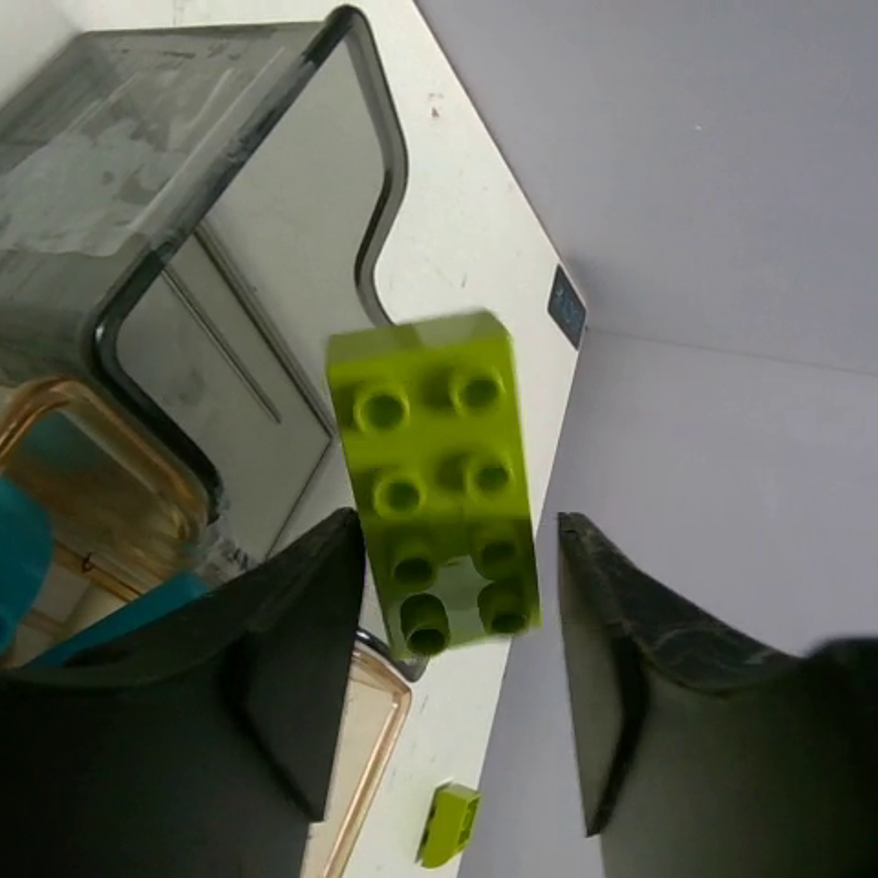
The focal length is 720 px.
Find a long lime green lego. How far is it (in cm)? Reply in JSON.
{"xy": [423, 392], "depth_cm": 11.5}
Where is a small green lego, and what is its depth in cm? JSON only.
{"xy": [456, 803], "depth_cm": 46.4}
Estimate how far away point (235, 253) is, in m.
0.195
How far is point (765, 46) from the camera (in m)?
0.240
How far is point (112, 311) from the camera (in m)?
0.090
